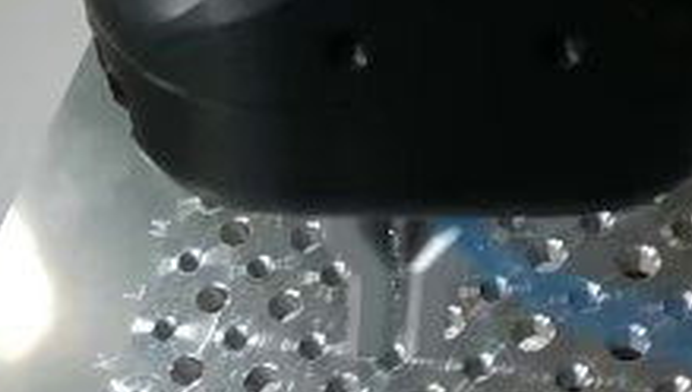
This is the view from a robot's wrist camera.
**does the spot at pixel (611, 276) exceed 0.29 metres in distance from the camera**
no

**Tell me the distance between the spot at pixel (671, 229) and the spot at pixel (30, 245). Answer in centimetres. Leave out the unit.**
16.7

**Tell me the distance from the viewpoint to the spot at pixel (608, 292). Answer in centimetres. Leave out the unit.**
21.5

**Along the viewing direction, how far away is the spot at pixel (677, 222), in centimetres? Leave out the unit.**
22.0

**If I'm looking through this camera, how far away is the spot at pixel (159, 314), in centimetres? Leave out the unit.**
24.0

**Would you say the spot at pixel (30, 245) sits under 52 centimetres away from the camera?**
yes

